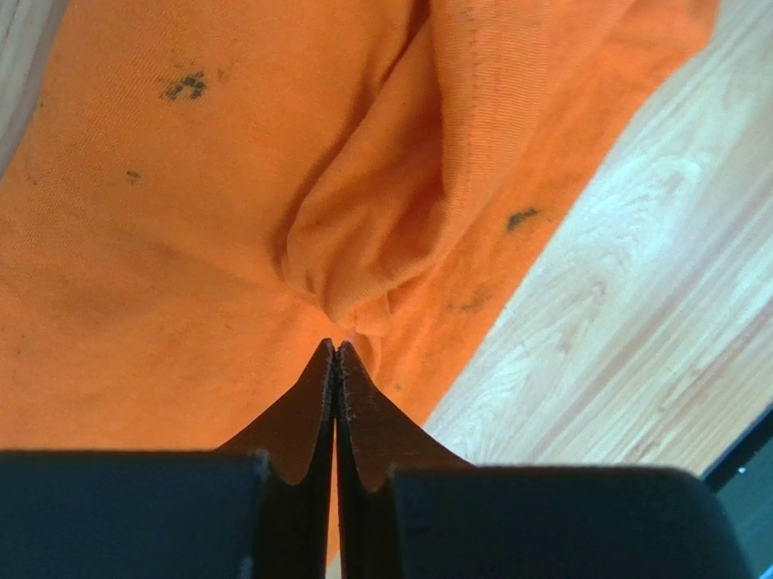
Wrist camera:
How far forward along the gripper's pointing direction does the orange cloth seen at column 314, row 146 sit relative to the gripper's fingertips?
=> 4.8 centimeters forward.
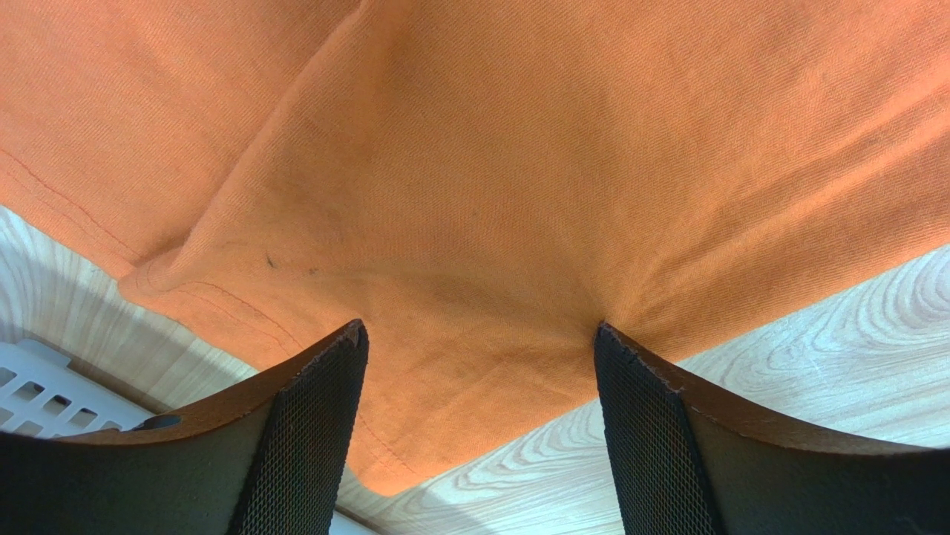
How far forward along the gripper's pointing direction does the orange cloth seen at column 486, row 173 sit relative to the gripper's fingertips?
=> 1.4 centimeters forward.
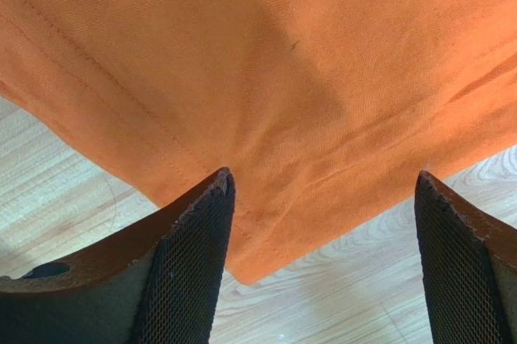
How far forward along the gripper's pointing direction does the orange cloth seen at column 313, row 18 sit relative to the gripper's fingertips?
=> 3.9 centimeters forward.
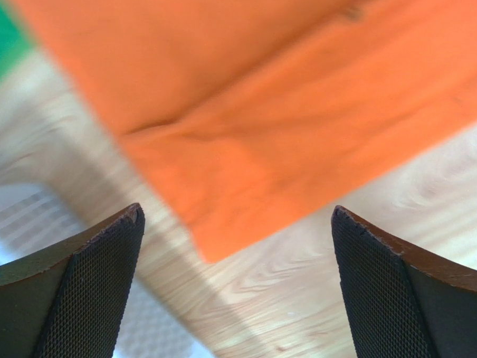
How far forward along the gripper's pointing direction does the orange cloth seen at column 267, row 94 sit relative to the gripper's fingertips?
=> 12.4 centimeters forward.
